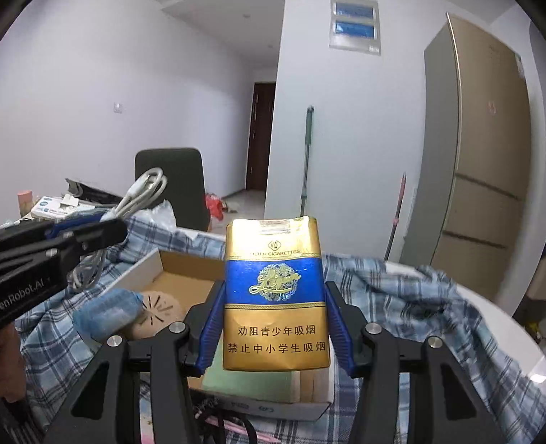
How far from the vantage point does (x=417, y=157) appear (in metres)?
1.09

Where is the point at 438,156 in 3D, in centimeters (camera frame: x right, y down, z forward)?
(81.8, -33.1, 83.3)

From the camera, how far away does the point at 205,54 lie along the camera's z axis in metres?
2.12

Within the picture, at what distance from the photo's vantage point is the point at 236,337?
95mm

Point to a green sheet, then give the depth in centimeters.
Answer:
(248, 380), 13.9 centimeters

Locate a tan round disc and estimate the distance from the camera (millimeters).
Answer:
(158,312), 207 millimeters

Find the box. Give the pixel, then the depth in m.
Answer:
(186, 272), 0.302 m

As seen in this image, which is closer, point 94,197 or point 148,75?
point 94,197

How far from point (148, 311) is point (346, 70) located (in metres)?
1.46

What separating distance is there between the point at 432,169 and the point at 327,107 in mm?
702

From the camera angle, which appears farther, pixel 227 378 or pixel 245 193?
pixel 245 193

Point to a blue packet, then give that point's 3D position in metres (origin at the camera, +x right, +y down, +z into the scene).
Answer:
(105, 312), at (-0.154, 0.081, 0.146)

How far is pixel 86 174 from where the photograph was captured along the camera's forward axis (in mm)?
1185

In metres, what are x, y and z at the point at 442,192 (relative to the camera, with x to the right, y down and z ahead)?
(0.767, -0.142, 0.782)

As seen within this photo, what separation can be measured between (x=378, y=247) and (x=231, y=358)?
141.5 cm

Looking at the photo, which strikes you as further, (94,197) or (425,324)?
(94,197)

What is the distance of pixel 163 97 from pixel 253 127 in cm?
235.4

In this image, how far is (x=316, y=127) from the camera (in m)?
1.23

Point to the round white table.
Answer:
(524, 351)

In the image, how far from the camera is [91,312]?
13.5cm

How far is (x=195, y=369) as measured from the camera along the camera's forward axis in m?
0.06

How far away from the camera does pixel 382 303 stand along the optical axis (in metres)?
0.27
